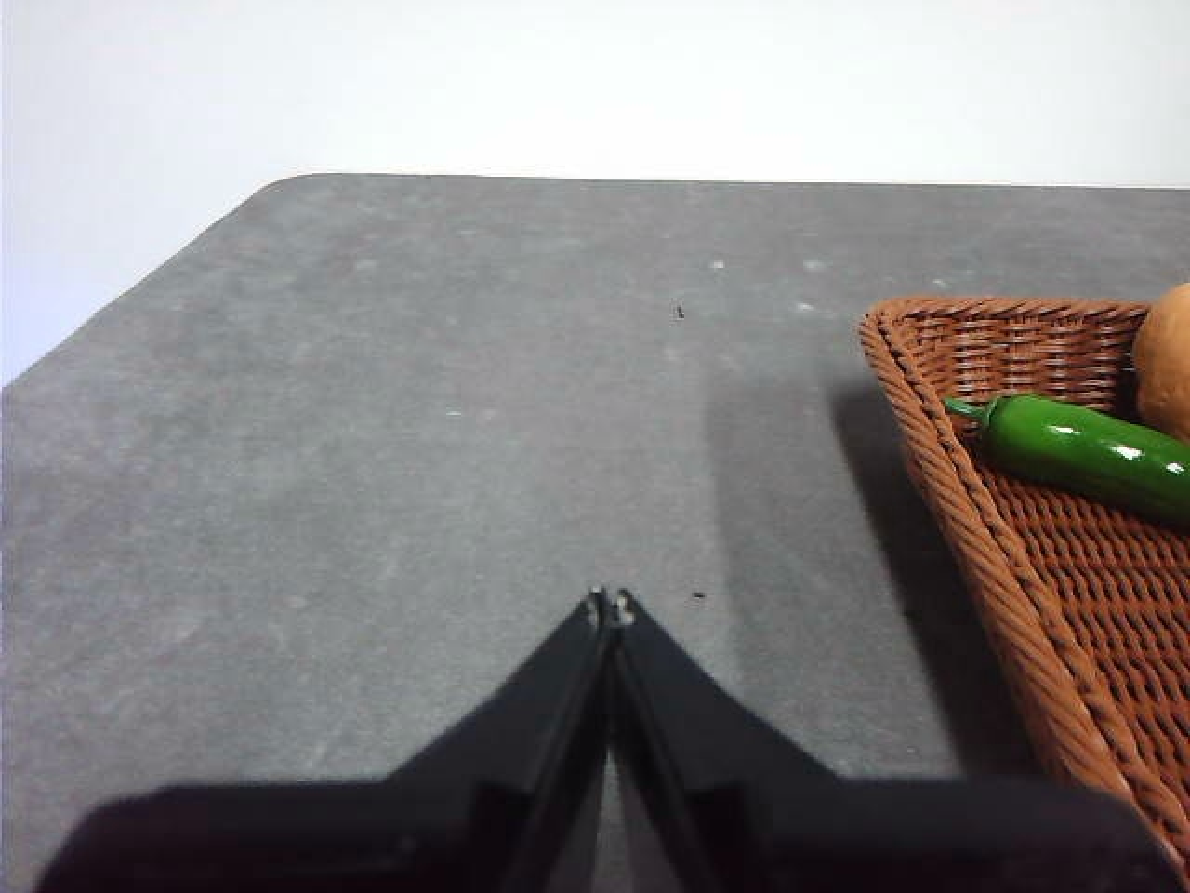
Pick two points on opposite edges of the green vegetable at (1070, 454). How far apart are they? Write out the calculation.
Actual span: about 3.2 cm
Edges: (1059, 489), (1086, 408)
Span in the image = sqrt((1086 - 1059)^2 + (489 - 408)^2) = 85 px
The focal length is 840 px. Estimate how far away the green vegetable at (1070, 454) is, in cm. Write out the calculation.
Depth = focal length * actual span / span in the image = 840 * 3.2 / 85 = 31.6 cm
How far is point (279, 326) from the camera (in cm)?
47.9
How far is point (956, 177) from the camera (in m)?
0.727
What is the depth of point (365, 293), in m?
0.521
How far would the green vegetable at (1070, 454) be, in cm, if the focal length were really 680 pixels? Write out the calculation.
Depth = focal length * actual span / span in the image = 680 * 3.2 / 85 = 25.6 cm
